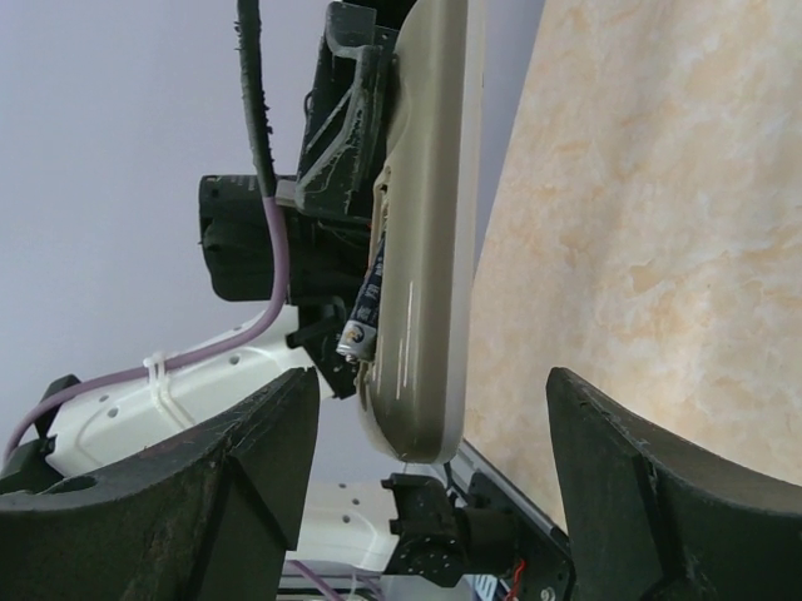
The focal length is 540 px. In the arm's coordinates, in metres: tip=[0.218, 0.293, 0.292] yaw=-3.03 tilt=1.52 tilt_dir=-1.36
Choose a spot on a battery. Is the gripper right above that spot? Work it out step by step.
Battery: pixel (357, 319)
Spot straight below the gripper: (429, 378)
Gap right in the picture: about 0.000 m
Gap up in the picture: about 0.012 m
Picture right, in the arm's axes = (cos(yaw), sin(yaw)) = (cos(-3.03), sin(-3.03)) = (-0.994, -0.111)
Picture up, in the arm's axes = (-sin(yaw), cos(yaw)) = (0.111, -0.994)
Move = gap right * picture right + gap up * picture up = 0.000 * (-0.994, -0.111) + 0.012 * (0.111, -0.994) = (0.001, -0.012) m
Target = tip + move = (0.218, 0.293) + (0.001, -0.012) = (0.219, 0.281) m
Length of the move = sqrt(0.001^2 + (-0.012)^2) = 0.012 m
Lined up (within 0.02 m)? 0.012 < 0.02, so yes
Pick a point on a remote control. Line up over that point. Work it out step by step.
Remote control: pixel (436, 188)
Spot straight below the gripper: (429, 378)
Gap right in the picture: about 0.038 m
Gap up in the picture: about 0.031 m
Picture right, in the arm's axes = (cos(yaw), sin(yaw)) = (cos(-3.03), sin(-3.03)) = (-0.994, -0.111)
Picture up, in the arm's axes = (-sin(yaw), cos(yaw)) = (0.111, -0.994)
Move = gap right * picture right + gap up * picture up = 0.038 * (-0.994, -0.111) + 0.031 * (0.111, -0.994) = (-0.034, -0.035) m
Target = tip + move = (0.218, 0.293) + (-0.034, -0.035) = (0.184, 0.258) m
Length of the move = sqrt((-0.034)^2 + (-0.035)^2) = 0.049 m
Lined up before the move (within 0.02 m)? 0.049 >= 0.02, so no
